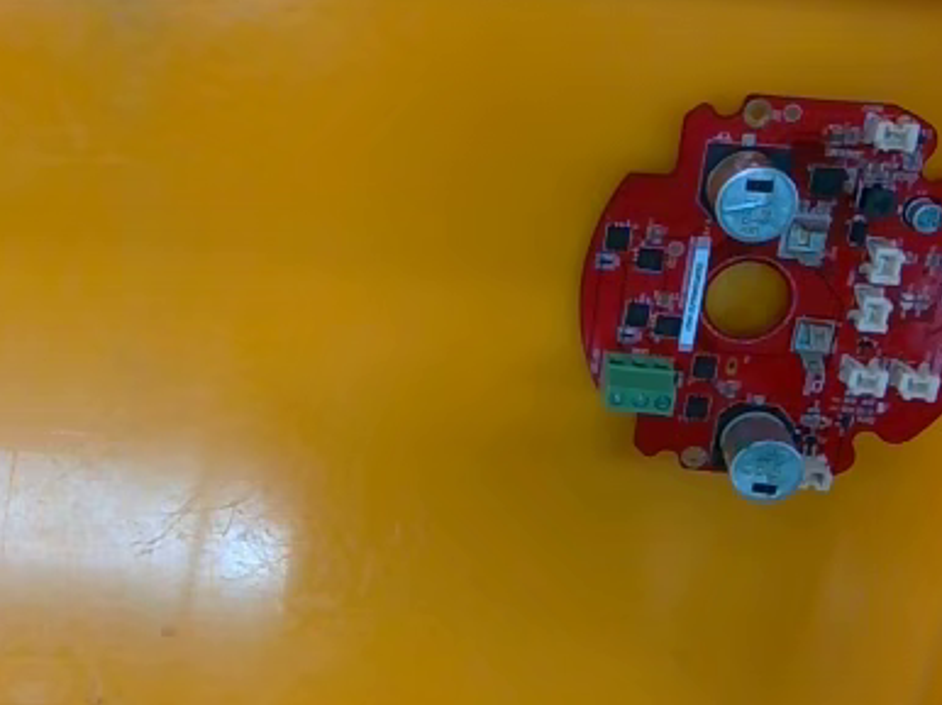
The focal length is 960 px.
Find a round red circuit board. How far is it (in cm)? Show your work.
Pixel: (774, 289)
Opposite edges: (780, 101), (780, 428)
Apparent span = 428 - 101 = 327 px
True span ~ 7.7 cm
Distance = focal length * true span / apparent span = 960 * 7.7 / 327 = 22.6 cm
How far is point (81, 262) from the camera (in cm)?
22.2
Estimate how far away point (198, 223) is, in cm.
21.8
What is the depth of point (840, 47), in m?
0.20
